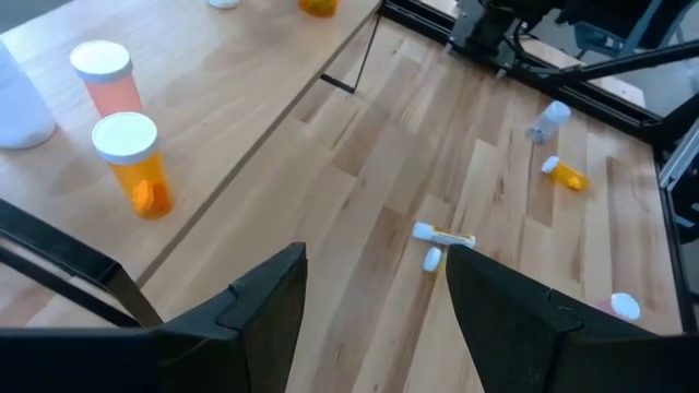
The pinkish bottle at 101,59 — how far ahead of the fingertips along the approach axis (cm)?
9.5 cm
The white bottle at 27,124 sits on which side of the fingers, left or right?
left
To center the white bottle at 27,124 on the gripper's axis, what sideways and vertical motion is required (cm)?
left by 19.3 cm, up by 2.7 cm
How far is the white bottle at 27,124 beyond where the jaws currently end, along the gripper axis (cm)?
10.3 cm
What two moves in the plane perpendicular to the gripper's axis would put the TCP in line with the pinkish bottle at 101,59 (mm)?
left by 138 mm, up by 62 mm
